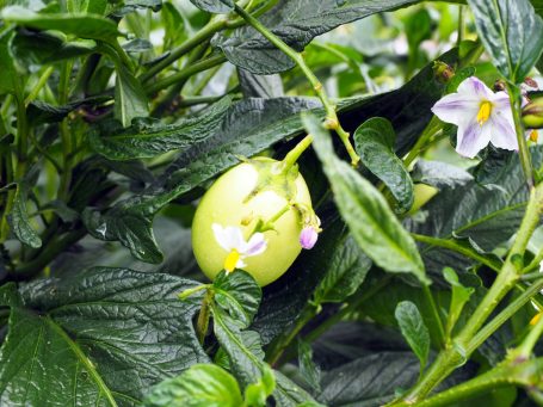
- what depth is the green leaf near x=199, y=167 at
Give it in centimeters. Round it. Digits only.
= 55
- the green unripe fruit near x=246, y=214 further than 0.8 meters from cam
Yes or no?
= No
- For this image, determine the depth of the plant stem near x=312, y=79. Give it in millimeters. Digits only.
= 524
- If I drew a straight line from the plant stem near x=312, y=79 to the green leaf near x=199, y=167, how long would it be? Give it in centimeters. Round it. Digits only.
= 7
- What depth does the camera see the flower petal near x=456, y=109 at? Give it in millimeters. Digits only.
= 555
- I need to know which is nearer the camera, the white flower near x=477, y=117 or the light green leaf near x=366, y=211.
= light green leaf
